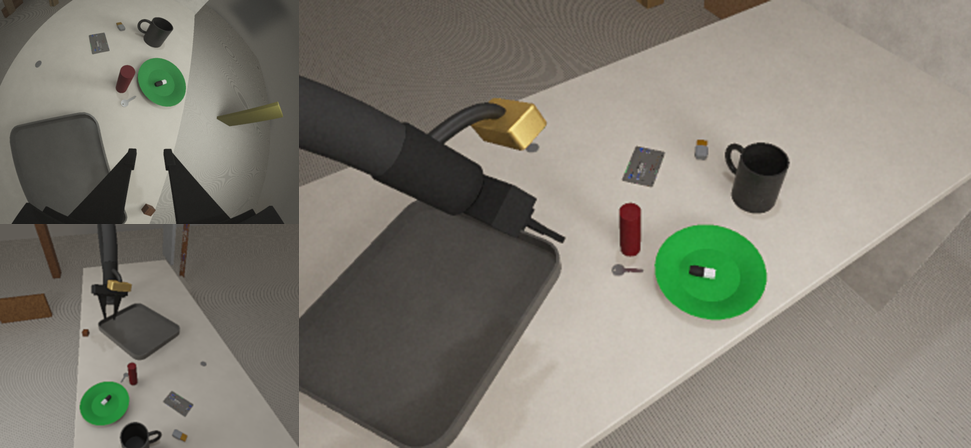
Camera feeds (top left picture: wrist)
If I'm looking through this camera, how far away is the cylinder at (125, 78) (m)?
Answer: 0.223 metres
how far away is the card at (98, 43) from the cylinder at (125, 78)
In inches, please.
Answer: 7.8 inches
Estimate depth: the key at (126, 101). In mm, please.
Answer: 300 millimetres
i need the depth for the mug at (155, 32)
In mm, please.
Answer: 308 millimetres
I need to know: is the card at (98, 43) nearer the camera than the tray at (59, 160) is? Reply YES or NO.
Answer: NO
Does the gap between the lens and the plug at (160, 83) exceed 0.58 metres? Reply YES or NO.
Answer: NO
